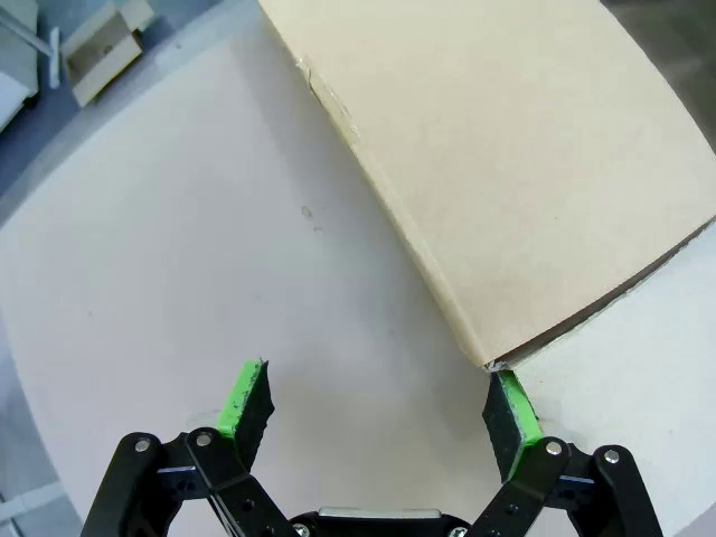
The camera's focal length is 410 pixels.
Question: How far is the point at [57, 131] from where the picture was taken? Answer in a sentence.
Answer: From where the picture was taken, the point at [57, 131] is about 53.0 in away.

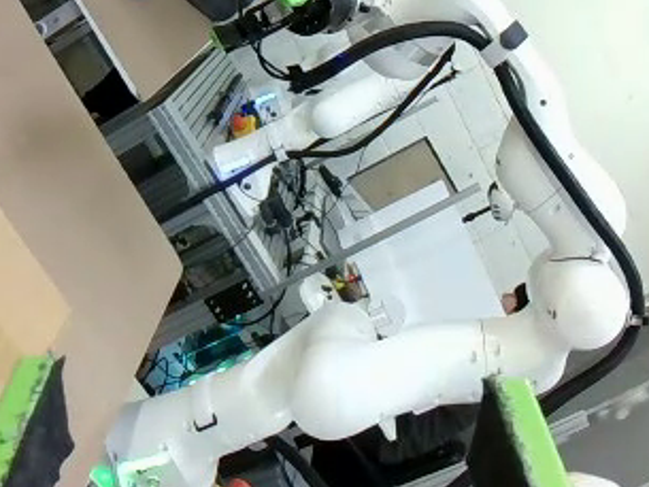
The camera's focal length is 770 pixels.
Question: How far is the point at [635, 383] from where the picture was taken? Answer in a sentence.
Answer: From where the picture was taken, the point at [635, 383] is about 135.0 in away.

